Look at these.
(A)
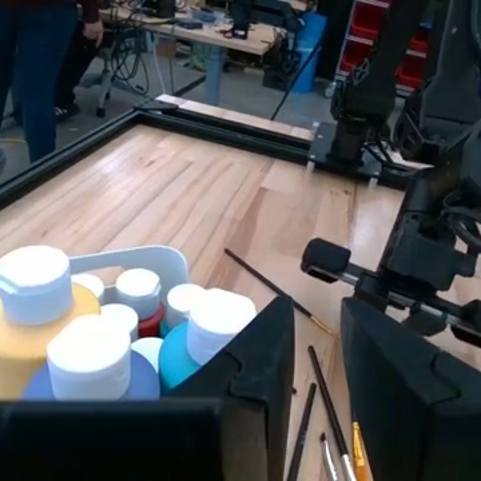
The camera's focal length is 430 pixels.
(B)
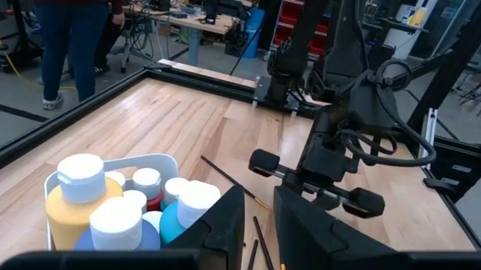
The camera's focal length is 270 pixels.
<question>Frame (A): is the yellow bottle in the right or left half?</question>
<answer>left</answer>
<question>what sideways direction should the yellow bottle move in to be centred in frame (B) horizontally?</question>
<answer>right</answer>
